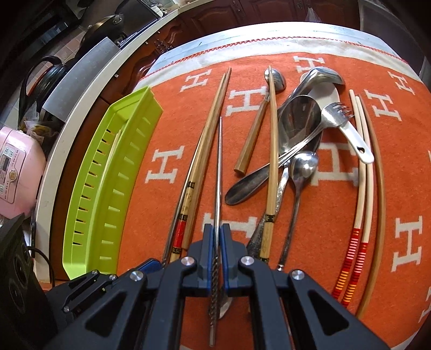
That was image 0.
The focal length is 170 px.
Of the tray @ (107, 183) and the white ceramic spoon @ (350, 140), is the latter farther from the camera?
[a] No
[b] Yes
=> a
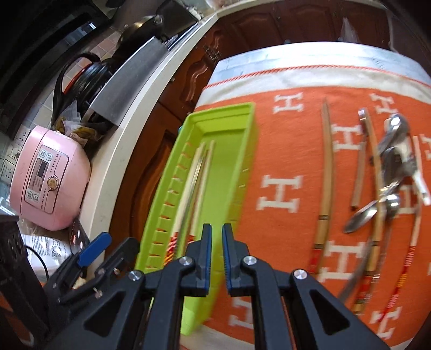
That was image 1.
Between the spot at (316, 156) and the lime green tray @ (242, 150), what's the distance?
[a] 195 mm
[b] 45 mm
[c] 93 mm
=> c
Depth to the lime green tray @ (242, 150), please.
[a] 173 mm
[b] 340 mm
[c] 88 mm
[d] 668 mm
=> a
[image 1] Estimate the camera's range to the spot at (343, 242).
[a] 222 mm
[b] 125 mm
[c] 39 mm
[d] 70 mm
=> b
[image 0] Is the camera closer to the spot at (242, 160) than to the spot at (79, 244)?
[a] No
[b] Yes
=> b
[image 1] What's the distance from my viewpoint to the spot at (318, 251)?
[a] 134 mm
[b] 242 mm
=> a
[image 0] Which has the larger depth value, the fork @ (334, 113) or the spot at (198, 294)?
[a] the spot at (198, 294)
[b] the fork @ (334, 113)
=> b
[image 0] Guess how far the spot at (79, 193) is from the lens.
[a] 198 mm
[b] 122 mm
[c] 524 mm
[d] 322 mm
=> a
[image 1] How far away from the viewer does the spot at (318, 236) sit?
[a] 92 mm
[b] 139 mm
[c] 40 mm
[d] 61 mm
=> b
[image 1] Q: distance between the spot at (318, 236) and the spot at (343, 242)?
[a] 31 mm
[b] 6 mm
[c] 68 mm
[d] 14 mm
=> a
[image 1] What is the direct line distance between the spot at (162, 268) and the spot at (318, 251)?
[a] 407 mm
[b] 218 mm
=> b
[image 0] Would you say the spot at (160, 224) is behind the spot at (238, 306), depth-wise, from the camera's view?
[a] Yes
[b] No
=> a
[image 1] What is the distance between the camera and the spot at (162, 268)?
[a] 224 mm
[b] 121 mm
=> a
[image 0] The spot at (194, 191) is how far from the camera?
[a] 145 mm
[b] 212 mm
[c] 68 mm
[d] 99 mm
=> a
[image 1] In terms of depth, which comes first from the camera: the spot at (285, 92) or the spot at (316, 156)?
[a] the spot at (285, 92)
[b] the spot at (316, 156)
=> b
